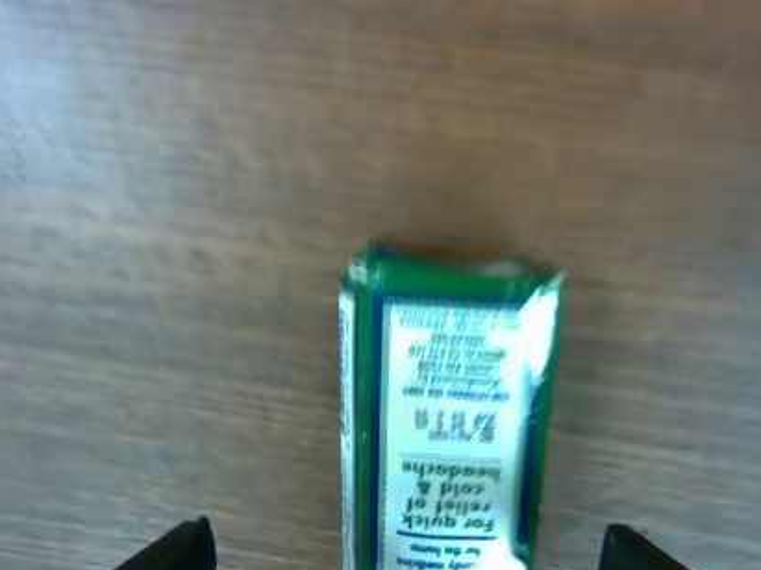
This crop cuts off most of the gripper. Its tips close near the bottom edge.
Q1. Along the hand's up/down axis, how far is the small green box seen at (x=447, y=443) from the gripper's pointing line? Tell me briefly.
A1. That's 1.5 centimetres up, gripper frame.

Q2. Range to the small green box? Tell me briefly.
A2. The small green box sits about 9.6 centimetres away.

